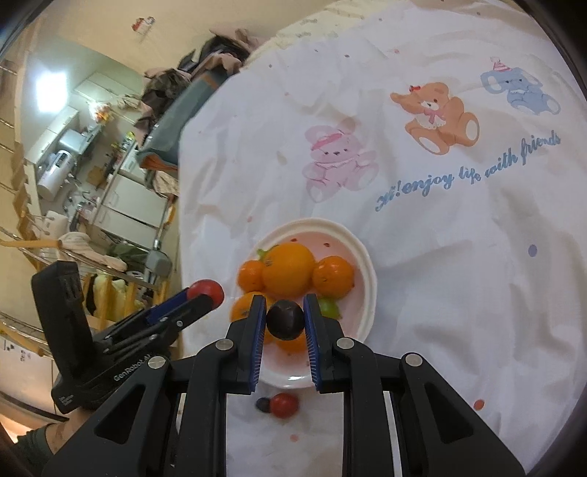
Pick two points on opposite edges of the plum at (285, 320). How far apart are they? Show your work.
True size ≈ 2.2 cm
Edge pixels: (285, 299), (285, 341)
Size in the image = 341 - 299 = 42 px
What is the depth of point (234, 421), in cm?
23.4
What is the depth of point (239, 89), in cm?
55.9
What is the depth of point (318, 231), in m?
0.265
